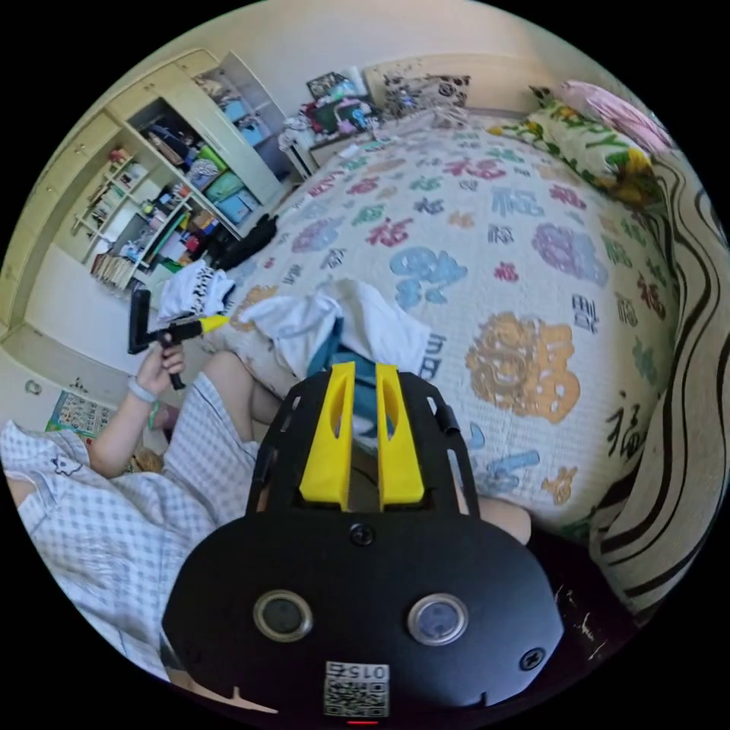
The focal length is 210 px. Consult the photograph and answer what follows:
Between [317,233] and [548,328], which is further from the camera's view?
[317,233]

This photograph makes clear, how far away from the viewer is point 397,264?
0.456 m

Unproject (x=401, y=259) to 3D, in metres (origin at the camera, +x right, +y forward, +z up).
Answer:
(0.094, 0.456, 0.263)

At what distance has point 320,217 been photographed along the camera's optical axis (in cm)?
69.2

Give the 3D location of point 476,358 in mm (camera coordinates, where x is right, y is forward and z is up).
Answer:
(193, 330, 23)

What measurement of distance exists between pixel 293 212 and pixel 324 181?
28.3 cm

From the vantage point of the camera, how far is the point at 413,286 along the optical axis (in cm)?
42.0

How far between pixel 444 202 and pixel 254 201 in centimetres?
305.2

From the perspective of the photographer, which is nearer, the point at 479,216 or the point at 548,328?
the point at 548,328

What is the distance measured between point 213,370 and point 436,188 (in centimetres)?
85.6

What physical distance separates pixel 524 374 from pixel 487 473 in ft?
0.549

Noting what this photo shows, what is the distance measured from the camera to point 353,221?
59.1 cm

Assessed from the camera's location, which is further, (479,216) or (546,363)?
(479,216)

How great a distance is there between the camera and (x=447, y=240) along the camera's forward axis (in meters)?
0.427

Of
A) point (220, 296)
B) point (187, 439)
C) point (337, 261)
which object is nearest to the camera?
point (187, 439)

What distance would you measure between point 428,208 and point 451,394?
52.5 centimetres

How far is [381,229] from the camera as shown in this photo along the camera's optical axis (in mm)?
524

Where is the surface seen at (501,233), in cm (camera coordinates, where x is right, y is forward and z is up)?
(33.0, 37.7, 32.8)

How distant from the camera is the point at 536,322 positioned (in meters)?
0.303

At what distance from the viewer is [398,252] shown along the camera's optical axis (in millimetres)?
469

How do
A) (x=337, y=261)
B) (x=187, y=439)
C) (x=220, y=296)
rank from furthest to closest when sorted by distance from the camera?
(x=220, y=296) > (x=337, y=261) > (x=187, y=439)

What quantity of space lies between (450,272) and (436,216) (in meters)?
0.220

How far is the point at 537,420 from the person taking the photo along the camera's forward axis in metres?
0.259
